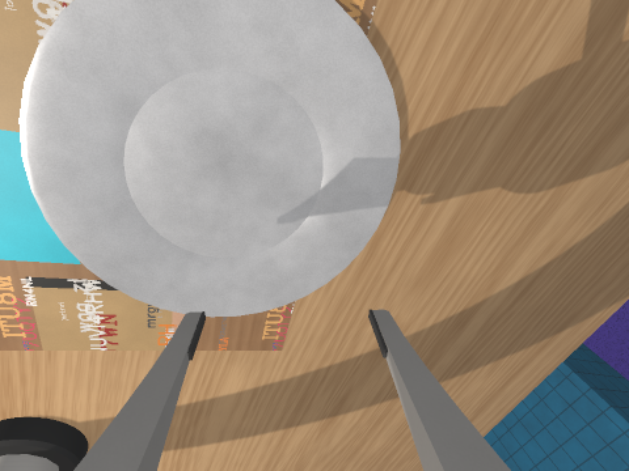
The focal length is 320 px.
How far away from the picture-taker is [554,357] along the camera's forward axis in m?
0.39

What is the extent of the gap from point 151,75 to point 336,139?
10.1 centimetres

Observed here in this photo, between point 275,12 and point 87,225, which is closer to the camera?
point 275,12

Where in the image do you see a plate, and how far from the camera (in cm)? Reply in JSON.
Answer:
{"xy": [210, 147], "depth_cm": 17.4}

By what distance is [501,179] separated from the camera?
0.24 metres

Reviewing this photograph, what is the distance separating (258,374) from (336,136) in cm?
21.8

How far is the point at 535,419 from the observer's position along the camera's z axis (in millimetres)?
959

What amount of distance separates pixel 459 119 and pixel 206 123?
15.3cm

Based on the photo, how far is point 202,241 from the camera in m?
0.20

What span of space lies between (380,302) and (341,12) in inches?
8.19

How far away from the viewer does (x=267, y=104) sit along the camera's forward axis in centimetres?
17.1

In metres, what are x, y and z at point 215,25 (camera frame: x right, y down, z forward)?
(-0.046, -0.095, 0.142)

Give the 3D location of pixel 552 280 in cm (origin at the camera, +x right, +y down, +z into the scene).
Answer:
(21.1, 4.1, 31.7)

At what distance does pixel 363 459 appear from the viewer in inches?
16.43

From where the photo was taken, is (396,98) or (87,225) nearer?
(87,225)

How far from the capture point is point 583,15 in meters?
0.20

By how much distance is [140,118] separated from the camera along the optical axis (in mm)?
157
